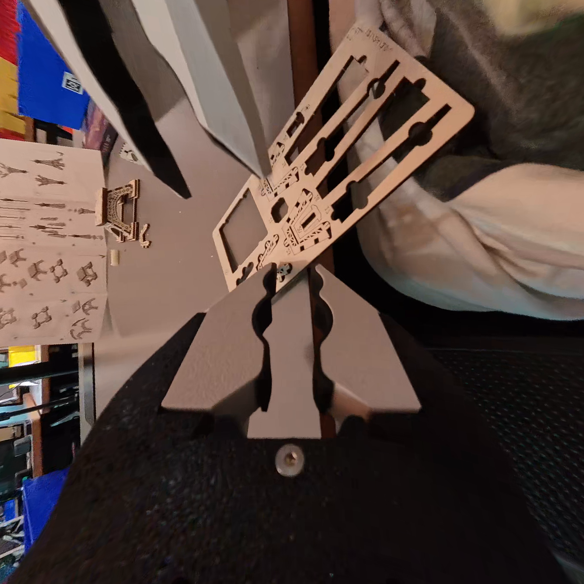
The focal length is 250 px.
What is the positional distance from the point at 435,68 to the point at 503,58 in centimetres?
2.8

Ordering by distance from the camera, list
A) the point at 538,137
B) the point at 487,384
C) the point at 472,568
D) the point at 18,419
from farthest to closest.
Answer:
the point at 18,419 > the point at 487,384 > the point at 538,137 > the point at 472,568

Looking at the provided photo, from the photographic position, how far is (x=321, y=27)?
181mm

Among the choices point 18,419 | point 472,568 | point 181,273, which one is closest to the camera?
point 472,568

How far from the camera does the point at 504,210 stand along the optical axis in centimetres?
10.2

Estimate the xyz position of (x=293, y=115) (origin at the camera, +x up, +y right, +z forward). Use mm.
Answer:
(106, 1, 148)

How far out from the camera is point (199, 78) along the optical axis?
2.93 inches

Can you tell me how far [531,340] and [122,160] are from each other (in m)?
0.523

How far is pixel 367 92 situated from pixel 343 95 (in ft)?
0.115

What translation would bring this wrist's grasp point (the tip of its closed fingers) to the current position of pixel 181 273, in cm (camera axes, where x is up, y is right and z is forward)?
(0.5, -11.7, 10.7)

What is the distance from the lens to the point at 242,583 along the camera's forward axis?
37 mm

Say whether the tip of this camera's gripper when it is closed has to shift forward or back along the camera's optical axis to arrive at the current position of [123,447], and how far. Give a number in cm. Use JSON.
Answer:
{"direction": "back", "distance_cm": 9.7}

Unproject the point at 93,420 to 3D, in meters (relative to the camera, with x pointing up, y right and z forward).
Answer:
(-0.278, -0.428, 0.530)

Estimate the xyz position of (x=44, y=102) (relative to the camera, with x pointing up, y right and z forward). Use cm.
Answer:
(39.9, -52.2, 51.6)

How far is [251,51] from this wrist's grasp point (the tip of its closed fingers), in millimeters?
172

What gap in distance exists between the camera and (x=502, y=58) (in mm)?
83

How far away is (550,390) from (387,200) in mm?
136

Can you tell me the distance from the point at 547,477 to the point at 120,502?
15.7 cm

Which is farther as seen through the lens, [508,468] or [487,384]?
[487,384]

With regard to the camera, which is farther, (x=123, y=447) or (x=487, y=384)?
(x=487, y=384)

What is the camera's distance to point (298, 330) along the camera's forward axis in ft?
0.514

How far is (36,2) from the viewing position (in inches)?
3.85

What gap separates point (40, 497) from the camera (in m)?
0.399

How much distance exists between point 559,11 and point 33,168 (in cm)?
62.9

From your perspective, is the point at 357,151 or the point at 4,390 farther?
the point at 4,390

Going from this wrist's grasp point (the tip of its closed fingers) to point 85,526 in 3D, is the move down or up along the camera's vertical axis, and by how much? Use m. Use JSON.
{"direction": "down", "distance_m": 0.055}

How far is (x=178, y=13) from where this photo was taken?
6.5cm
